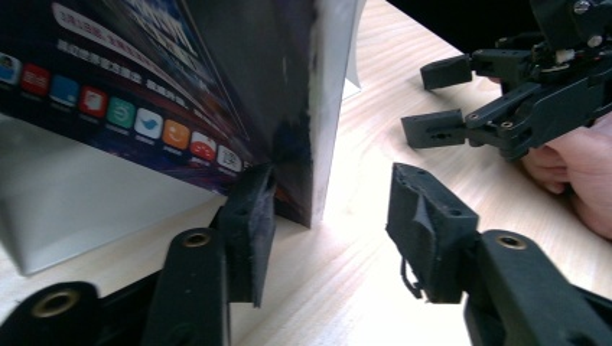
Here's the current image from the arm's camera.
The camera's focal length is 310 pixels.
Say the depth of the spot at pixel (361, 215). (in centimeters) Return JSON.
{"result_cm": 18.1}
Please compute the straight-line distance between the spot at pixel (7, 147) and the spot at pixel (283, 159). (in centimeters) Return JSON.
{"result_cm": 13.7}
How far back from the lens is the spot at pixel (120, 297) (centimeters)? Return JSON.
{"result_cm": 6.1}
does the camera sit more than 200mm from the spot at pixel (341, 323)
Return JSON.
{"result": false}
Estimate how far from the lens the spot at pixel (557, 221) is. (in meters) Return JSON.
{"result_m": 0.227}
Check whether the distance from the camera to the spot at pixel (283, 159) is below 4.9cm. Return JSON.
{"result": false}
